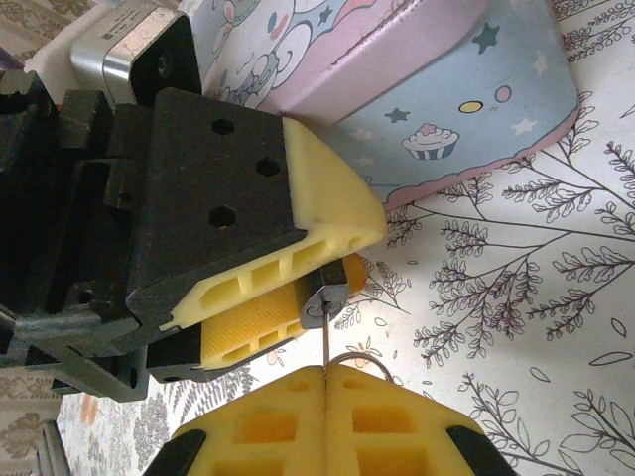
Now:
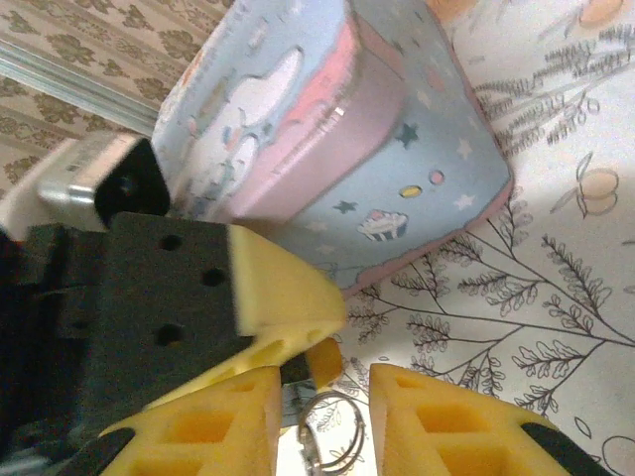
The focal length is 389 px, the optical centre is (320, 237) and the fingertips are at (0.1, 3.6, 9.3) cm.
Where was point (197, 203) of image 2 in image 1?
[235, 97]
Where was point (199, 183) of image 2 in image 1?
[237, 76]
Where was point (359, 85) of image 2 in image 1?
out of view
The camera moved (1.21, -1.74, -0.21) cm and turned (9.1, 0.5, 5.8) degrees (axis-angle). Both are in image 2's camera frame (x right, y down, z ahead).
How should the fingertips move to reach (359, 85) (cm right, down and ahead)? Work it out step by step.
Same point in image 1: out of view, so can't triangulate
Depth ~ 8.7 cm
Right of the camera = (x - centre x) * depth / focal length = (359 - 320) * 8.7 / 389 = 0.9 cm
Down from the camera = (y - centre y) * depth / focal length = (85 - 237) * 8.7 / 389 = -3.4 cm
Offset = (right, down, depth) - fingertips = (0.9, -3.4, 8.7) - (0.1, 3.6, 9.3) = (0.8, -7.0, -0.6) cm
Between the fingers? no
